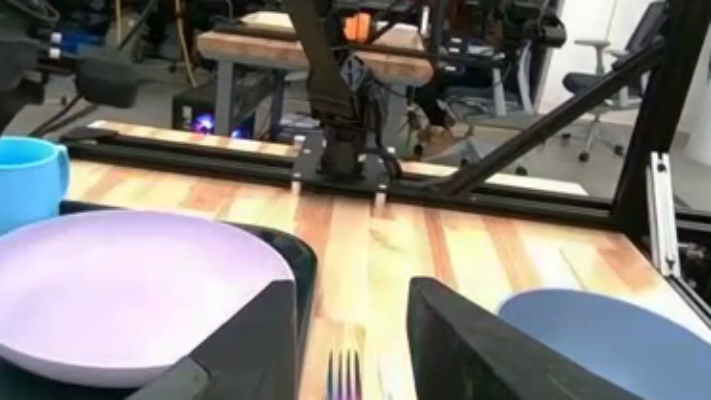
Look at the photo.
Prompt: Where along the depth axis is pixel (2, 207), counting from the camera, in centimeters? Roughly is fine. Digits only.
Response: 51

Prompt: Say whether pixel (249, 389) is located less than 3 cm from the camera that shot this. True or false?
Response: False

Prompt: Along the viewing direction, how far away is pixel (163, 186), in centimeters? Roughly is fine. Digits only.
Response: 73

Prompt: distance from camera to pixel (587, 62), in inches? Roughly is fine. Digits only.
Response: 167

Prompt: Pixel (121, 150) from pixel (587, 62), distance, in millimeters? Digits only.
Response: 3983

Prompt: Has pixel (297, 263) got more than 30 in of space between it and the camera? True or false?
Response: False

